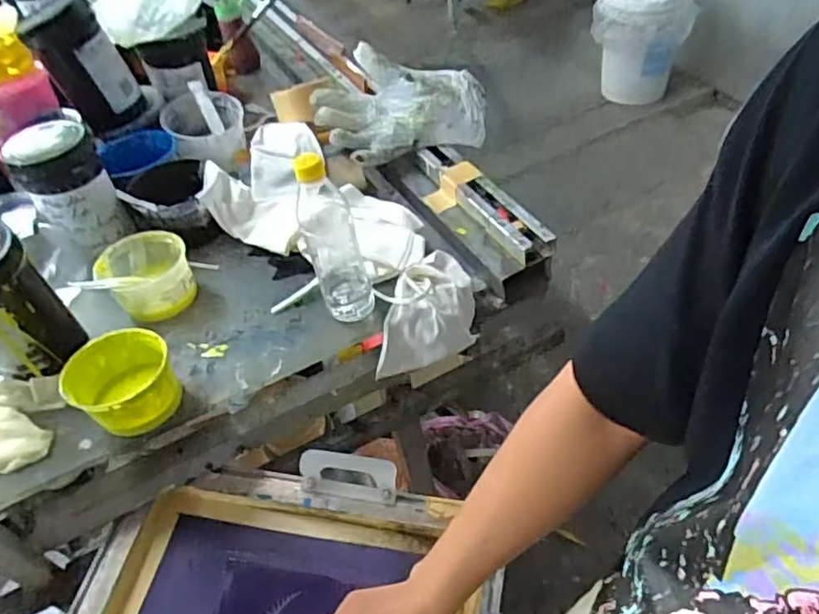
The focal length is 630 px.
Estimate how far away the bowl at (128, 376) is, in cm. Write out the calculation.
Endpoints: (58, 386), (183, 386)
Actual size ~ 14.7 cm
Size in pixels = 183 - 58 = 125 px
Distance from the camera = focal length * actual size / size in pixels = 630 * 14.7 / 125 = 74.1 cm
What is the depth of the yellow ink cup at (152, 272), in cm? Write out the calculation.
Endpoints: (93, 277), (195, 278)
Actual size ~ 14.2 cm
Size in pixels = sqrt((195 - 93)**2 + (278 - 277)**2) = 102 px
Distance from the camera = focal length * actual size / size in pixels = 630 * 14.2 / 102 = 87.7 cm
